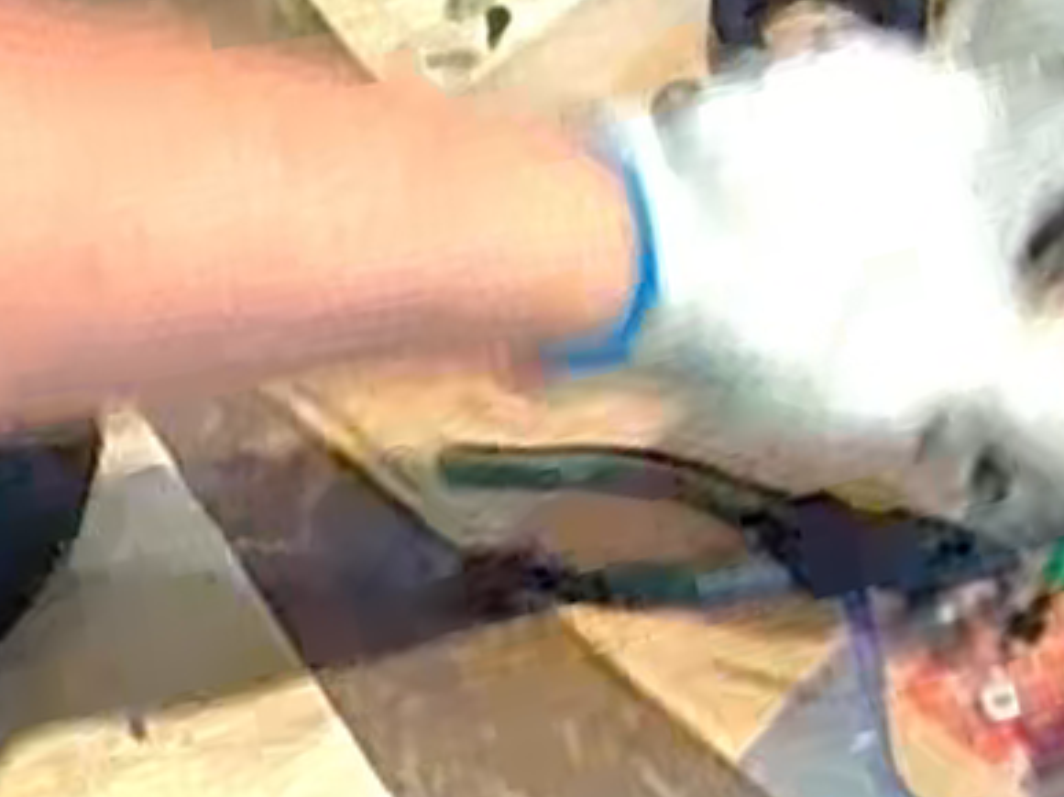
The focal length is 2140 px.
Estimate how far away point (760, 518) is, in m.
0.743
